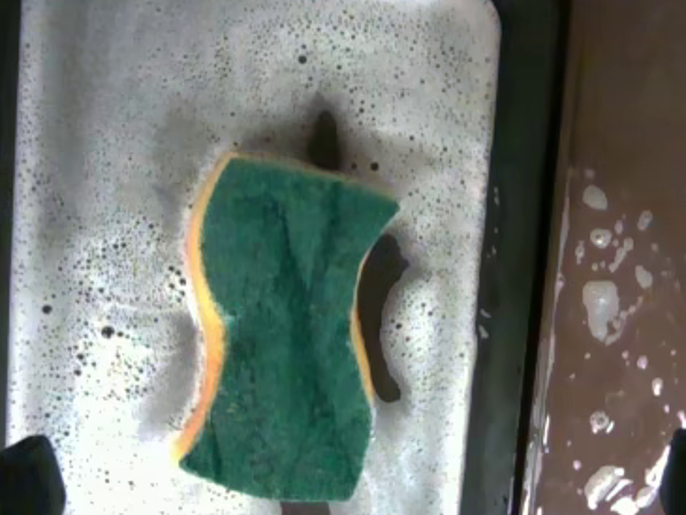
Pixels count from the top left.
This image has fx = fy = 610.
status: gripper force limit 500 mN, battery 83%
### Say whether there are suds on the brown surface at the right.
Yes, there are.

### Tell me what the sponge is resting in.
Soapy, foamy water

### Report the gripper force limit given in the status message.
The gripper force limit is 500 mN.

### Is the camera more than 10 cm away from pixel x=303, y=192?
Yep

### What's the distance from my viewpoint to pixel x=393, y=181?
23.9 cm

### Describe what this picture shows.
A green and yellow sponge lies in soapy, foamy water inside a dark-edged container, beside a brown surface spotted with suds.

